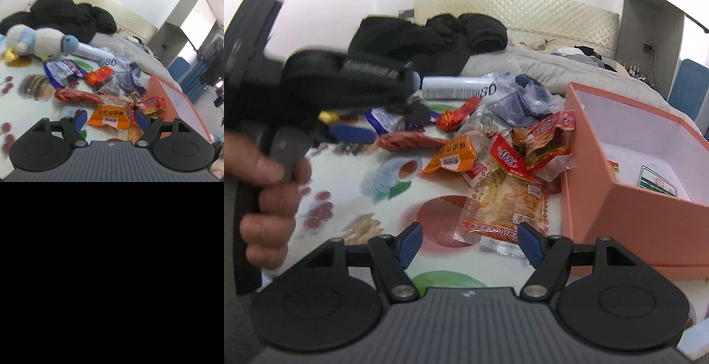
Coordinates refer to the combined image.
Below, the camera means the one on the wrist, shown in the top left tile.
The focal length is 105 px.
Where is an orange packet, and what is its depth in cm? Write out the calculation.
Pixel: (110, 116)
Opposite edges: (92, 113), (128, 118)
Apparent span = sqrt((128 - 92)^2 + (118 - 113)^2) = 36 px
True span ≈ 8.6 cm
Depth = focal length * true span / apparent span = 105 * 8.6 / 36 = 25.1 cm
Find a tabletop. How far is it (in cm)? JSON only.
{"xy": [28, 109], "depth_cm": 16.7}
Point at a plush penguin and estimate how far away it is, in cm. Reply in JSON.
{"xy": [35, 42], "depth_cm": 22.3}
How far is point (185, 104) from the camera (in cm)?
49.0
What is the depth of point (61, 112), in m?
0.215
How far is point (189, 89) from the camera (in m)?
1.909
